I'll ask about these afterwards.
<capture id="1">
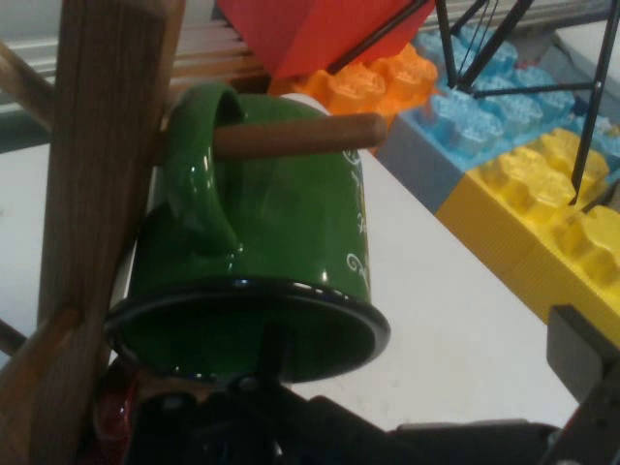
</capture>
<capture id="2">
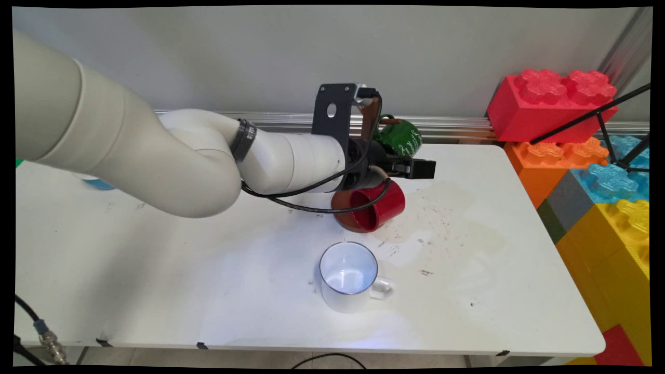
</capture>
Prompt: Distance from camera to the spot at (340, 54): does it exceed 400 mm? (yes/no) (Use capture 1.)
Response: yes

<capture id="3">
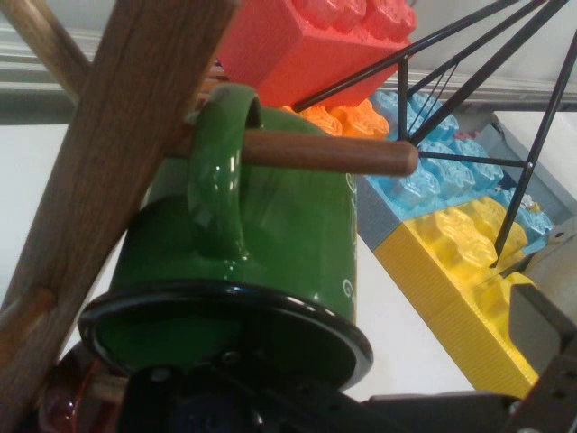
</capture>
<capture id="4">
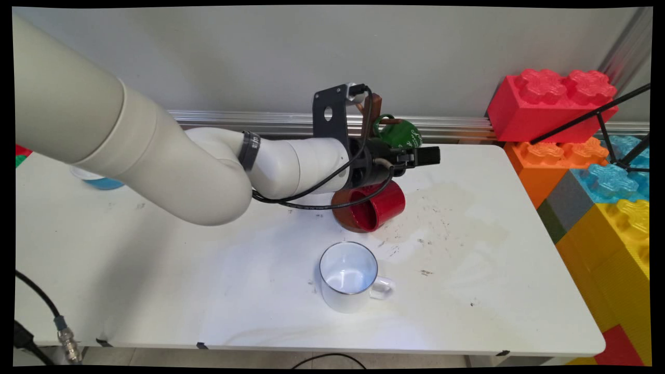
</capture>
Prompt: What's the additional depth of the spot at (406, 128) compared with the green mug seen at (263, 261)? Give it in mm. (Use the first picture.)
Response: The spot at (406, 128) sits 765 mm further back.

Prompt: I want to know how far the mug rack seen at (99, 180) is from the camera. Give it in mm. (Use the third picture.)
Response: 140 mm from the camera.

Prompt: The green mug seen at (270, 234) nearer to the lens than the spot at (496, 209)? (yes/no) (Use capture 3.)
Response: yes

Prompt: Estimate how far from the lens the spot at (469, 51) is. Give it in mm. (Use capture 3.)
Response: 1035 mm.

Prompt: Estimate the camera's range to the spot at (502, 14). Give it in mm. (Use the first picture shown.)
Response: Depth: 1199 mm.

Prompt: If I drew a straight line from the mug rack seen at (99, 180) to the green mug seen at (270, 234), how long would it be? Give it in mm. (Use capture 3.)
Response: Close to 48 mm.

